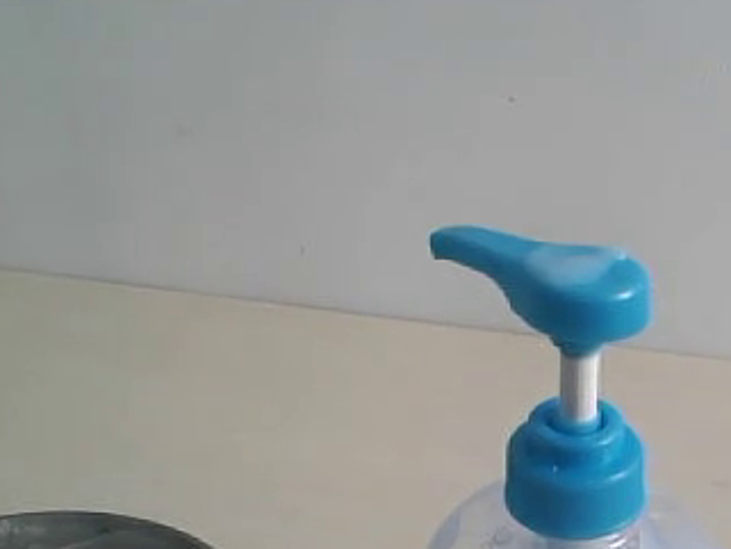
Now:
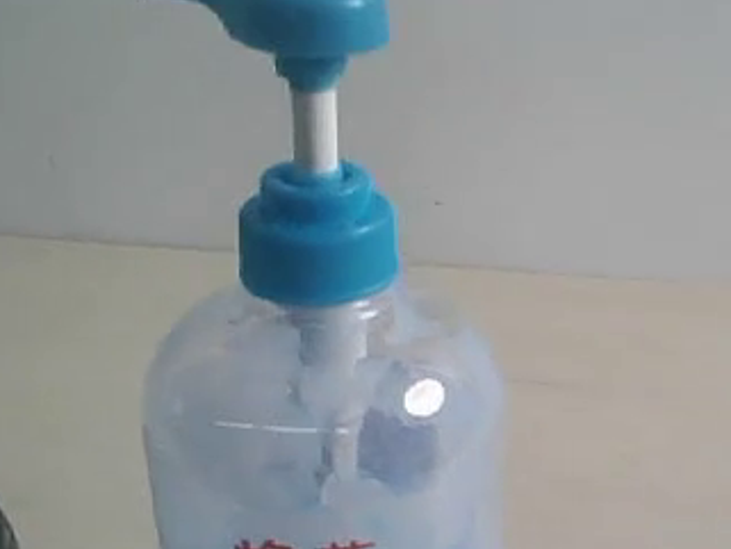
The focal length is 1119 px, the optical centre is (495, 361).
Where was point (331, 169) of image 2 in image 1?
[590, 418]
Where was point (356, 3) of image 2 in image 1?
[625, 295]
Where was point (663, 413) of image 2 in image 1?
out of view
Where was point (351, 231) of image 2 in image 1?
[607, 477]
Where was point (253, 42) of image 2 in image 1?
[533, 321]
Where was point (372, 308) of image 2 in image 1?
[621, 538]
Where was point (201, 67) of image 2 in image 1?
[437, 158]
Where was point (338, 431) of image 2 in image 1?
out of view
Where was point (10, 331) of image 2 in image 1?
[260, 401]
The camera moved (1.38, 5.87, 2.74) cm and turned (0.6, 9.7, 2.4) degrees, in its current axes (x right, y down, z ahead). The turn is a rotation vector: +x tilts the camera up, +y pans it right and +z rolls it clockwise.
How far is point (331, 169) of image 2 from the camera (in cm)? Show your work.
Match in image 1: (590, 418)
Lens distortion: small
Without the rotation = (590, 418) rotated by (-0.6, -9.7, -2.4) degrees = (403, 430)
Disparity in y = 430 - 169 = 261 px
Pixels from centre = 430 - 361 = 69 px
Depth = (focal length * move down - pixels from centre * move ahead) / disparity = (1119 * 5.87 - 69 * 2.74) / 261 = (6568.53 - 189.06) / 261 = 6379.47 / 261 = 24.4 cm
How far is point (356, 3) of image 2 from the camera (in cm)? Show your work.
Match in image 1: (625, 295)
Lens distortion: small
Without the rotation = (625, 295) rotated by (-0.6, -9.7, -2.4) degrees = (432, 306)
Disparity in y = 306 - 3 = 303 px
Pixels from centre = 306 - 361 = -55 px
Depth = (focal length * move down - pixels from centre * move ahead) / disparity = (1119 * 5.87 - (-55) * 2.74) / 303 = (6568.53 - (-150.7)) / 303 = 6719.23 / 303 = 22.2 cm
